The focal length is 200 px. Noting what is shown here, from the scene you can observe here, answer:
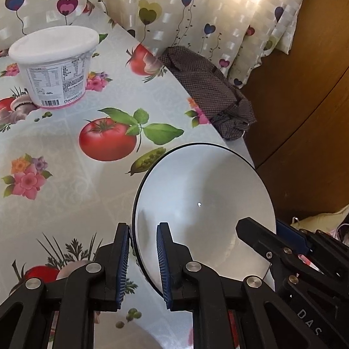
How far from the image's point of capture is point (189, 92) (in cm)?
53.9

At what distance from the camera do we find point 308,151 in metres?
0.703

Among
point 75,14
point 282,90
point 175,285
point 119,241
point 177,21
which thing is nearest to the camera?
point 175,285

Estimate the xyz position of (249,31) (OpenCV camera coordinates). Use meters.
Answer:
(0.296, -0.508, 0.543)

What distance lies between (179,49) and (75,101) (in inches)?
16.64

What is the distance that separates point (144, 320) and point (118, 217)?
0.338 feet

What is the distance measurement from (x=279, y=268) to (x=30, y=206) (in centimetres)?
21.5

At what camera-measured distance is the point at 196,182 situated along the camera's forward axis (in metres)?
0.159

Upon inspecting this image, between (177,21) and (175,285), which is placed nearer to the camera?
(175,285)

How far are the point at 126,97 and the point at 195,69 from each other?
37.7 centimetres

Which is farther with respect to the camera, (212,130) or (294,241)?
(212,130)

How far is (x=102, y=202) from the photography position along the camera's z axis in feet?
0.603

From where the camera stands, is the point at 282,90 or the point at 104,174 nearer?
the point at 104,174

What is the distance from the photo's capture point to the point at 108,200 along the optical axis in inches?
7.36

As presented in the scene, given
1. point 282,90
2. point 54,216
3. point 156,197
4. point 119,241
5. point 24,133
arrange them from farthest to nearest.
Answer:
point 282,90 > point 24,133 > point 54,216 > point 156,197 > point 119,241

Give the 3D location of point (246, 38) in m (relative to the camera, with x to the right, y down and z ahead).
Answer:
(0.289, -0.492, 0.573)

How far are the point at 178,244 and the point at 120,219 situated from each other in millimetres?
101

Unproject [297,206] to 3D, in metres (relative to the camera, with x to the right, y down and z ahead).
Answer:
(0.604, 0.146, 0.823)

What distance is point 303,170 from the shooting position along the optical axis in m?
0.749

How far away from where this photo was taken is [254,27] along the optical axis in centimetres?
52.3

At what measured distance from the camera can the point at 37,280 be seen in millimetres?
58

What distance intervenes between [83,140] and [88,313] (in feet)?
0.647

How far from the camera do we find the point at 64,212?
16.5 cm
